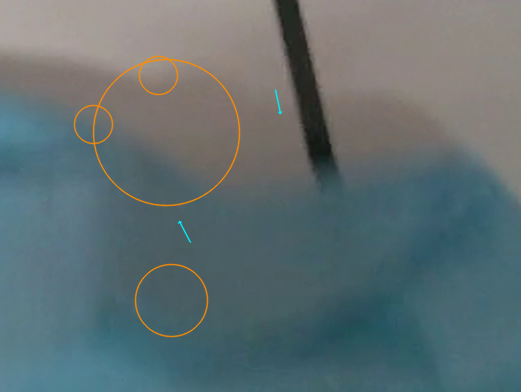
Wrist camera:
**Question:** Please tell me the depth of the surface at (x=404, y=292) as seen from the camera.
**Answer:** 12.5 cm.

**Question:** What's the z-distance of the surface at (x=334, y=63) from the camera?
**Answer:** 12.8 cm.

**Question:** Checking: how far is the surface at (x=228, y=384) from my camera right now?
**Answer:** 12.4 cm.

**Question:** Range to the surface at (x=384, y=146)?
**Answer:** 12.7 cm.

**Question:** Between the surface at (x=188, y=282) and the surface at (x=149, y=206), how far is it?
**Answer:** 1.4 cm.

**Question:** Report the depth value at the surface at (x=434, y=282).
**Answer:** 12.5 cm.

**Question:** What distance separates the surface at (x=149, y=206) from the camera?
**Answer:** 12.8 cm.

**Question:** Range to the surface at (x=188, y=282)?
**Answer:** 12.6 cm.

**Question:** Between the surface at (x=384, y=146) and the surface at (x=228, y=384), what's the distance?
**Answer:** 4.4 cm.

